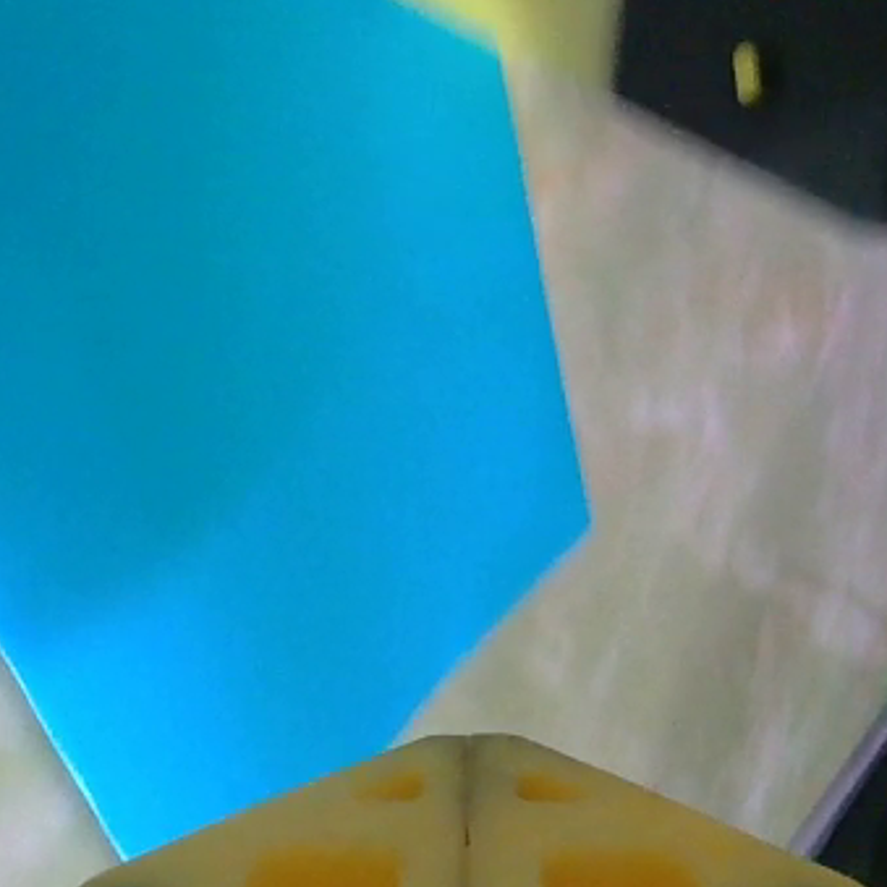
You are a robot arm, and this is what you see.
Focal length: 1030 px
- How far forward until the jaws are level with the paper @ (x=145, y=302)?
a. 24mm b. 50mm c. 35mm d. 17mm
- c
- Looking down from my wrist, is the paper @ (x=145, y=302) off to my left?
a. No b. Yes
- b
